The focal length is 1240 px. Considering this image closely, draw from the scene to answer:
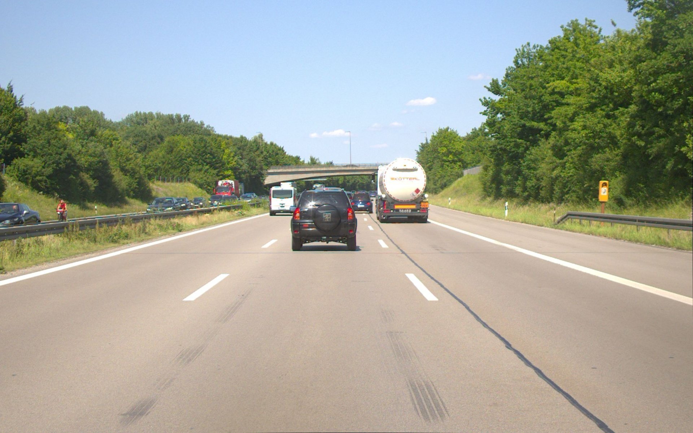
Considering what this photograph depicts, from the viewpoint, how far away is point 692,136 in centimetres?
5154

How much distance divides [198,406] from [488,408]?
209 cm

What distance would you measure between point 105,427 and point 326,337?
5305 mm

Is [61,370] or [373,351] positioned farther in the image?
[373,351]

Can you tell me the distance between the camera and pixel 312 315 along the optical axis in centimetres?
1574

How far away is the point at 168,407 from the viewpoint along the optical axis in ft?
29.0

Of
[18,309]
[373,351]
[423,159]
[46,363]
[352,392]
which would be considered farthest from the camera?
[423,159]

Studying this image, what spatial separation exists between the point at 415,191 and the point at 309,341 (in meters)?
51.2

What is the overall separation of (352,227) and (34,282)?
11.6 metres

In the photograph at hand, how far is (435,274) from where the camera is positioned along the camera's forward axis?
2380cm

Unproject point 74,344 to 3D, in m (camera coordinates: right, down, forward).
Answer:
(-2.76, 1.35, 12.68)

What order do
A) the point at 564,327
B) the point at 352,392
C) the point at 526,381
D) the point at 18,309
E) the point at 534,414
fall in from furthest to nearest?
the point at 18,309
the point at 564,327
the point at 526,381
the point at 352,392
the point at 534,414

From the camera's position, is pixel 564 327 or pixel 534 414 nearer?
pixel 534 414

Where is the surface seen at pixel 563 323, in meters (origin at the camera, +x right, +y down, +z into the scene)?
(2.63, 1.32, 14.81)

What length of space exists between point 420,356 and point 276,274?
39.0ft

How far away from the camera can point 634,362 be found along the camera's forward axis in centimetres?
1132

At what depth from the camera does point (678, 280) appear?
2174cm

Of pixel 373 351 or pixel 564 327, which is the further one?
pixel 564 327

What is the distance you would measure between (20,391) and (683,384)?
528cm

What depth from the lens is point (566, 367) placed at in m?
11.1

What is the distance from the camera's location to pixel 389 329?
13.9 metres

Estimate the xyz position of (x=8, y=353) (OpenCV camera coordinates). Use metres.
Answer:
(-3.25, 1.36, 11.96)

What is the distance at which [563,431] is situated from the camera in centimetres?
806
